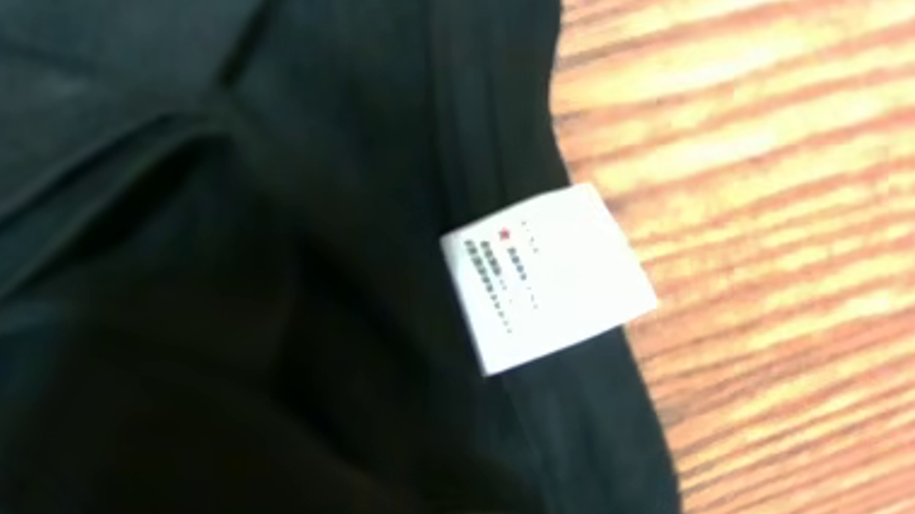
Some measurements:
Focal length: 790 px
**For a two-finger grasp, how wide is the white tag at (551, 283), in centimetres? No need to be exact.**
4 cm.

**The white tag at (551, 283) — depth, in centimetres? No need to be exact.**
15 cm.

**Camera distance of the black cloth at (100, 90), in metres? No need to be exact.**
0.14 m.

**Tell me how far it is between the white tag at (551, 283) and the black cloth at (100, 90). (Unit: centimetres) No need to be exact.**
9 cm.

